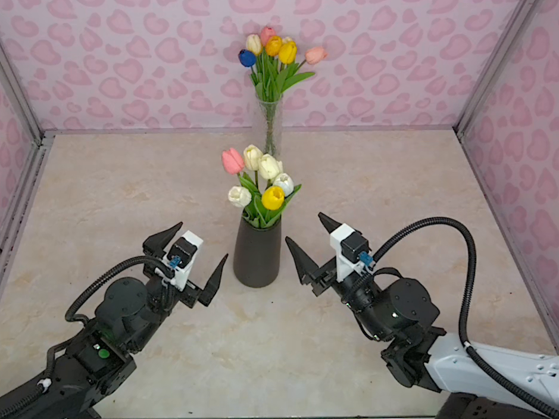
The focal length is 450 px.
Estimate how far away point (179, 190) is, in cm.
110.4
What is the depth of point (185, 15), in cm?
100.1
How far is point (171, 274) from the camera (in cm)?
61.6
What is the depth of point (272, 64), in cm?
96.7
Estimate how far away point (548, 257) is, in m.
0.974
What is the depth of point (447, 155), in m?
1.198
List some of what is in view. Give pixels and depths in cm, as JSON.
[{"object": "black cone vase", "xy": [256, 259], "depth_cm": 92.5}, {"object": "deep pink tulip", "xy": [233, 161], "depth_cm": 76.1}, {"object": "yellow white tulip", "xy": [253, 43], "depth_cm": 96.4}, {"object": "clear glass vase", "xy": [269, 106], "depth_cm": 103.8}]
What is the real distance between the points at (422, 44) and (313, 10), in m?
0.292
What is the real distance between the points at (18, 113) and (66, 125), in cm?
12.8
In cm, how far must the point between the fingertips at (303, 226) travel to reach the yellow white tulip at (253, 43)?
43.4
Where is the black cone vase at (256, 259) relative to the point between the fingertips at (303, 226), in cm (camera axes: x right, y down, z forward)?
-6.6, 9.1, 17.8
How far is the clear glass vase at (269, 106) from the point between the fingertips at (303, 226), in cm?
37.9
